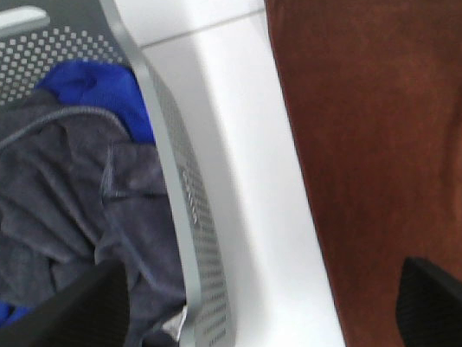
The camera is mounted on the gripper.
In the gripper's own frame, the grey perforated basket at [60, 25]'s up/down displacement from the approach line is 6 cm up.
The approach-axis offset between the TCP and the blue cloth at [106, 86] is 34 cm.
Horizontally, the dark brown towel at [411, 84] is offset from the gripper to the right.
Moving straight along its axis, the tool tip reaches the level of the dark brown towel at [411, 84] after 37 cm.
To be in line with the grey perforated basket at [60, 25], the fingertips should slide 17 cm to the left.
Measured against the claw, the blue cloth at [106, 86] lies left.
